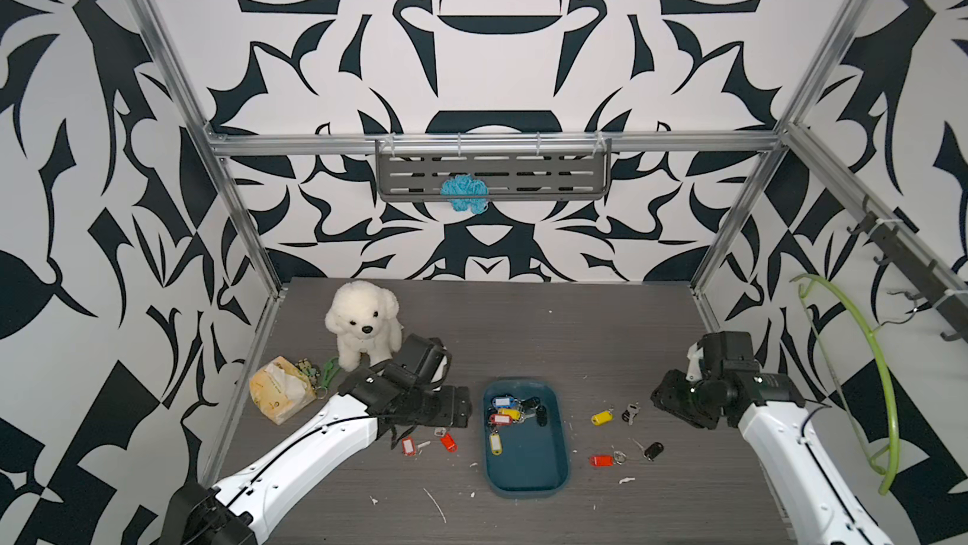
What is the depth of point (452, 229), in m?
1.145
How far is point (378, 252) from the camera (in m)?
1.181
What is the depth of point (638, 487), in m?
0.887
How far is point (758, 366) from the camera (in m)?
0.626
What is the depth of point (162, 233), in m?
0.823
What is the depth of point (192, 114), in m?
0.872
